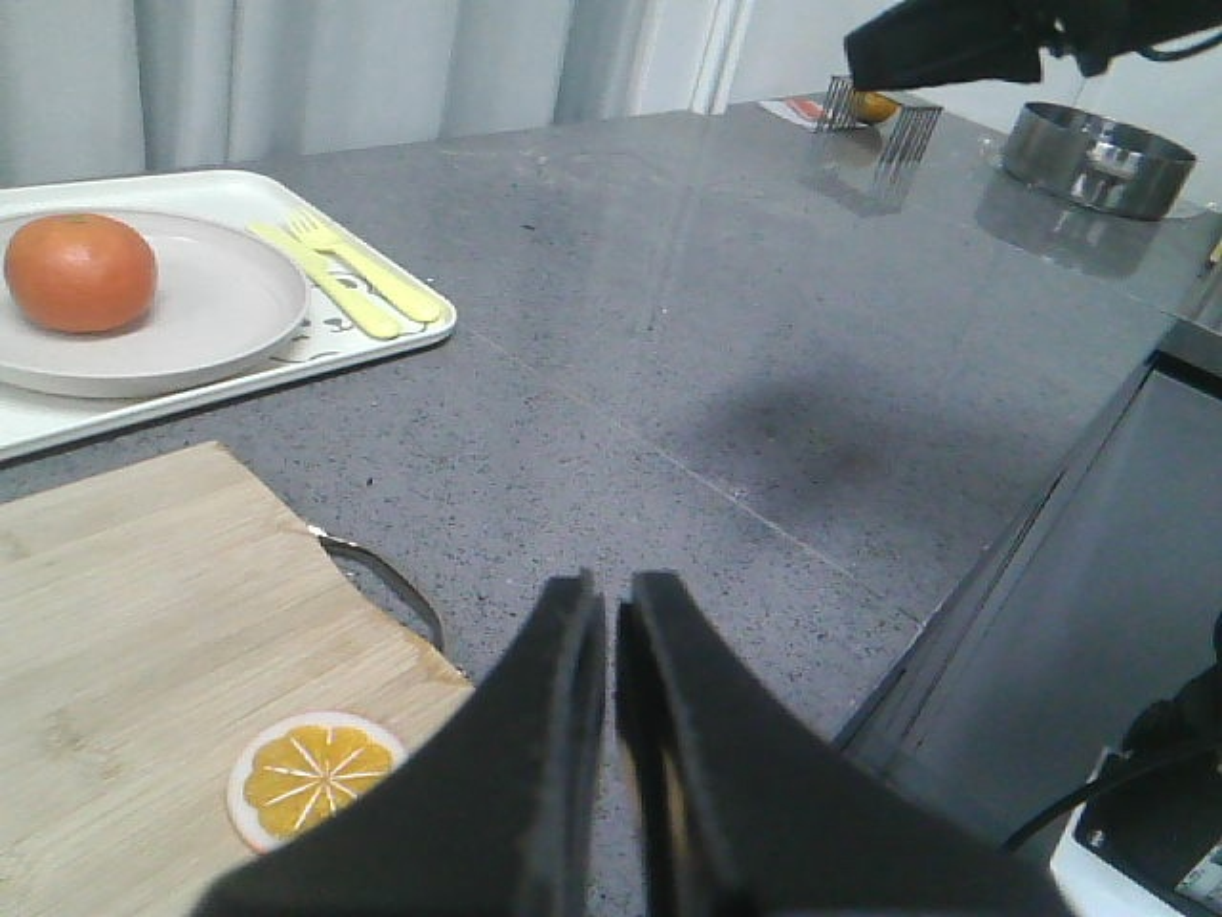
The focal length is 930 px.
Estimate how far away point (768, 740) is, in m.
0.079
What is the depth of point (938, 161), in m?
1.298
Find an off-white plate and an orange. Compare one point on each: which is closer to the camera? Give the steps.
Off-white plate: pixel (220, 306), depth ~ 57.1 cm
Orange: pixel (79, 272), depth ~ 47.9 cm
Depths: 47.9 < 57.1
Closer: orange
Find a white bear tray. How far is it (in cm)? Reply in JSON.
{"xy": [361, 348], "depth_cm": 56.3}
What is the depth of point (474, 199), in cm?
81.5
